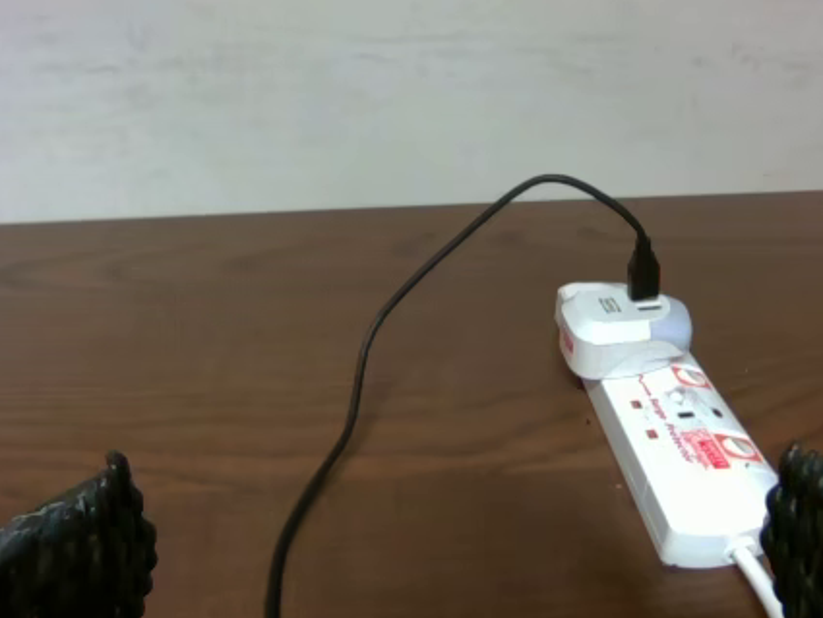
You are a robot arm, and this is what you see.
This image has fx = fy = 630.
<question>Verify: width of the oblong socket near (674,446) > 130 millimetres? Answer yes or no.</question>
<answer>no</answer>
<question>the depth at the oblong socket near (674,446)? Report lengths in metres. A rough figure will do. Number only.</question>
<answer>0.30</answer>
